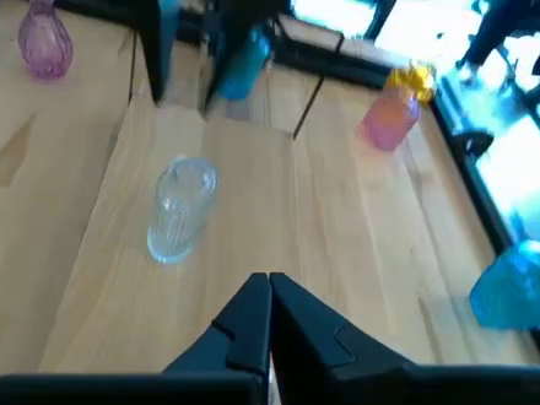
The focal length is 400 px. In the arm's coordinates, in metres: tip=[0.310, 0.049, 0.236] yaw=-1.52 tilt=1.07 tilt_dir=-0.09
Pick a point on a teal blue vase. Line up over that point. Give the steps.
Teal blue vase: at (533, 293)
Where the gripper would land: below the picture
Error right in the picture ≈ 0.331 m
Error up in the picture ≈ 0.137 m
Picture right, in the arm's axes = (cos(yaw), sin(yaw)) = (cos(-1.52), sin(-1.52)) = (0.051, -0.999)
Picture up, in the arm's axes = (-sin(yaw), cos(yaw)) = (0.999, 0.051)
Move = error right × picture right + error up × picture up = 0.331 × (0.051, -0.999) + 0.137 × (0.999, 0.051) = (0.154, -0.324) m
Target = tip + move = (0.310, 0.049) + (0.154, -0.324) = (0.464, -0.275) m
Length of the move = √(0.154² + (-0.324)²) = 0.359 m
Lined up already (within 0.02 m)? 0.359 ≥ 0.02, so no
